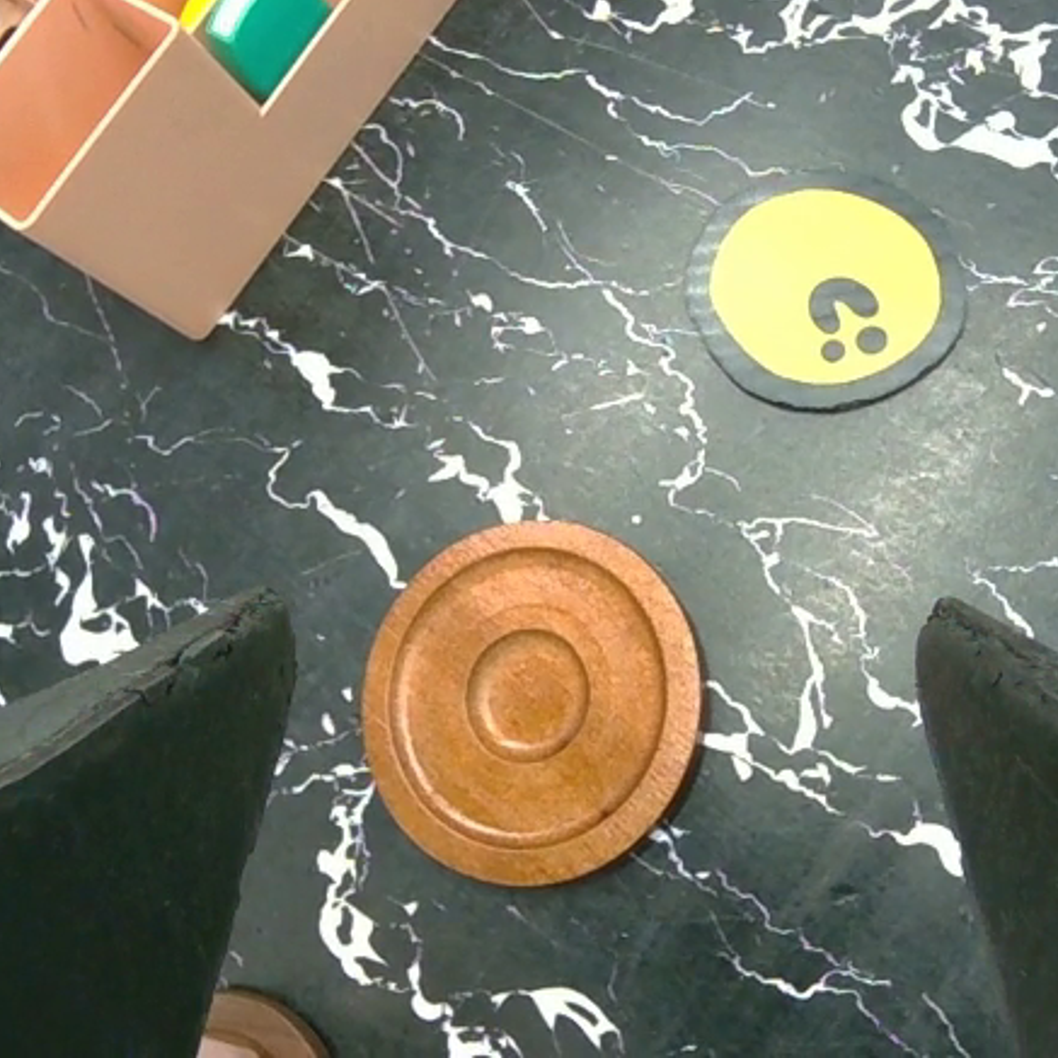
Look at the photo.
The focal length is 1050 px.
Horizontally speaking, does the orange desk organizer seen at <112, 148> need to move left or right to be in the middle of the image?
Right.
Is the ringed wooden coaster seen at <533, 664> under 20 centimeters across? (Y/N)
Y.
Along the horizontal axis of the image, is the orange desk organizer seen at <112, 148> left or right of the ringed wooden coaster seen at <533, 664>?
Left.
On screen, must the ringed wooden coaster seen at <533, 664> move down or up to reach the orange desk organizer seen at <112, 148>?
Up.
